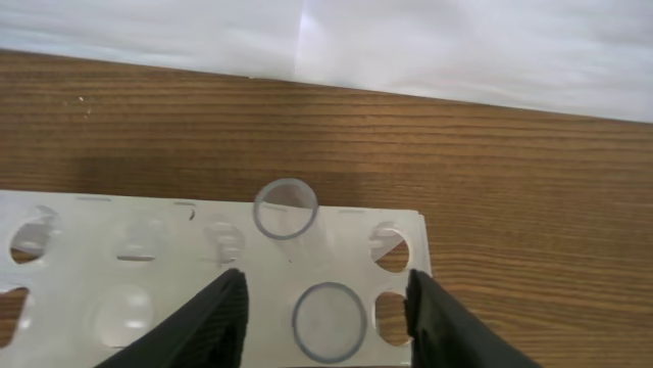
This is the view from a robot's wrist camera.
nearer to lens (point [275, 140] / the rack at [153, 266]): rack at [153, 266]
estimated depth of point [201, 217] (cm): 13.1
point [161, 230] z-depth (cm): 12.9
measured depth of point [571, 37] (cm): 23.8
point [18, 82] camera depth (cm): 23.2
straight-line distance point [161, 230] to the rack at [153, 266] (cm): 1.4
